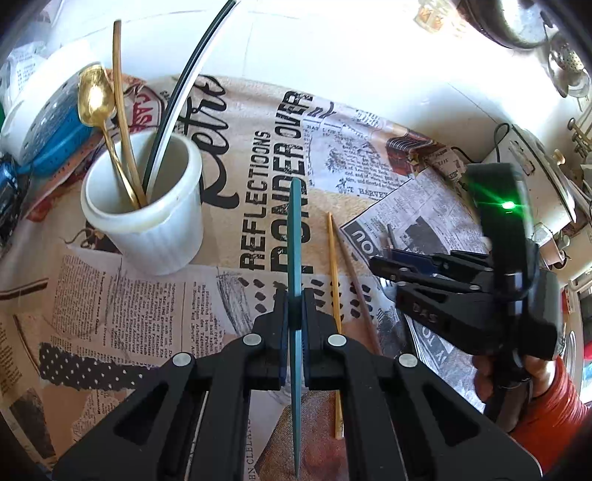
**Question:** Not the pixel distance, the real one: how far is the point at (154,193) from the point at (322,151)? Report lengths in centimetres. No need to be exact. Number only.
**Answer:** 24

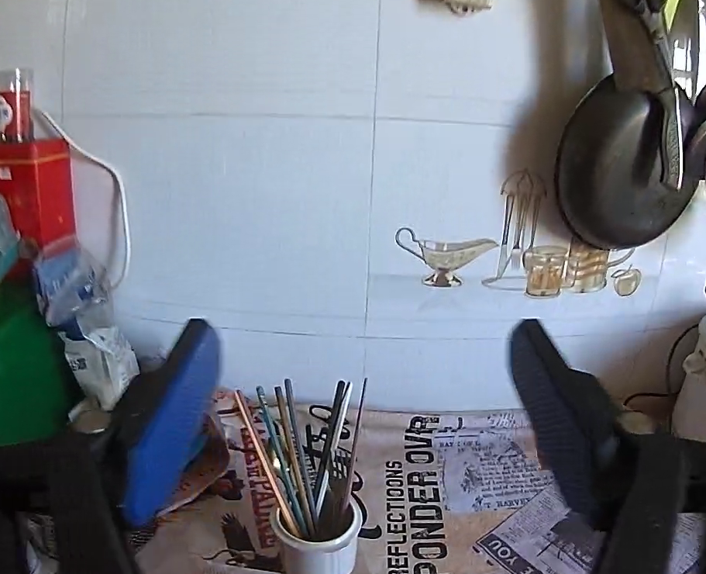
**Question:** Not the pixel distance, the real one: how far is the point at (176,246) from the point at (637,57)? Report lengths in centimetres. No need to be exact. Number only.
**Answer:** 62

